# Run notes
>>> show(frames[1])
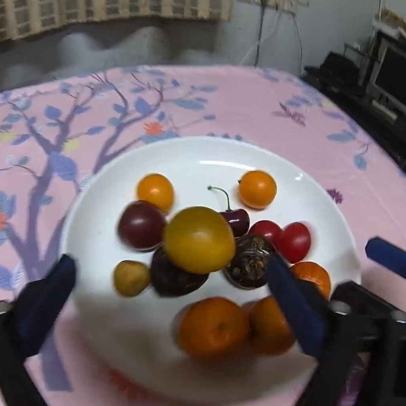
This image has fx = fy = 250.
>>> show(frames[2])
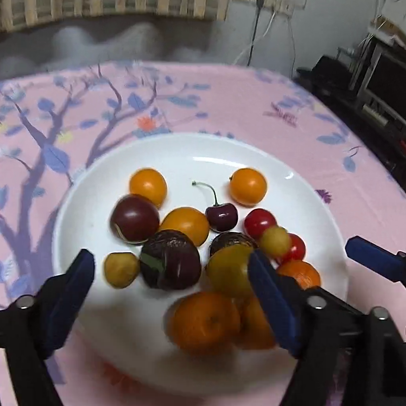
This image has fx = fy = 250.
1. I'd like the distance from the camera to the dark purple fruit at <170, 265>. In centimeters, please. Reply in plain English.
Somewhere near 15.4 cm.
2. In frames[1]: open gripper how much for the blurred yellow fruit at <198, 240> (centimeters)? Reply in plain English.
Something like 3.8 cm.
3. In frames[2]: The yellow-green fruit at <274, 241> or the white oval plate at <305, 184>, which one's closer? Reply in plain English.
The yellow-green fruit, I think.
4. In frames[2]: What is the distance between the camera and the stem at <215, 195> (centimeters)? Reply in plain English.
Approximately 25.0 cm.
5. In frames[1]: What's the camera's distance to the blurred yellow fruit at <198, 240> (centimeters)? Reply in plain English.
12.3 cm from the camera.
